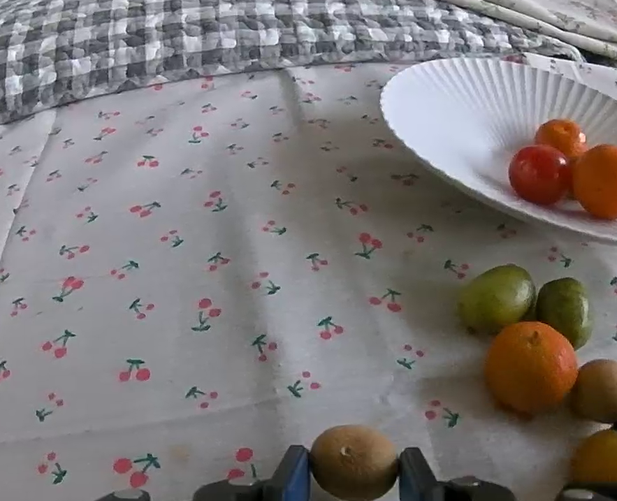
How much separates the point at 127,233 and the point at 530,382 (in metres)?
0.213

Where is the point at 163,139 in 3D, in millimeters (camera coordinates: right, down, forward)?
(-98, -77, 340)

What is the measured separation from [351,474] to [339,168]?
0.205 metres

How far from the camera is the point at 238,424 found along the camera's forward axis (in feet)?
0.611

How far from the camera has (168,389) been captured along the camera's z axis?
19.8 centimetres

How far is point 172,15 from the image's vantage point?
405 millimetres

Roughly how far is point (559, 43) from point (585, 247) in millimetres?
283

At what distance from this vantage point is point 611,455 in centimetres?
14.9

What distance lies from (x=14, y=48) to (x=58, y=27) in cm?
4.2

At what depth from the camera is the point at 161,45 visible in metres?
0.397

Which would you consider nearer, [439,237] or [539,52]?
[439,237]

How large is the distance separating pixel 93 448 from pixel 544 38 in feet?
1.636

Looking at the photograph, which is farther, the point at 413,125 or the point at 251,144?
the point at 251,144

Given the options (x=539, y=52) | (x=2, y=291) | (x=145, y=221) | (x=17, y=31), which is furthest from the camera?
(x=539, y=52)

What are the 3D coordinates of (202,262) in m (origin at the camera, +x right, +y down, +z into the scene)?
(-0.052, 0.005, 0.253)

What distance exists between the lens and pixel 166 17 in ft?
1.326

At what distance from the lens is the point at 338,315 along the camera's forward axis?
22.6cm

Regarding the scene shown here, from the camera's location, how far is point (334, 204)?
11.08 inches

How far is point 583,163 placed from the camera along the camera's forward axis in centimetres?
25.8

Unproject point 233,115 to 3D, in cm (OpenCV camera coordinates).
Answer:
(-5.4, -9.7, 36.3)

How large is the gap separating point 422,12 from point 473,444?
0.399 meters

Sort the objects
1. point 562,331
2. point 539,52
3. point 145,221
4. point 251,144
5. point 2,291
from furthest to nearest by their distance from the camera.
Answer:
point 539,52 > point 251,144 > point 145,221 > point 2,291 > point 562,331

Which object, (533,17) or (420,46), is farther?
(533,17)
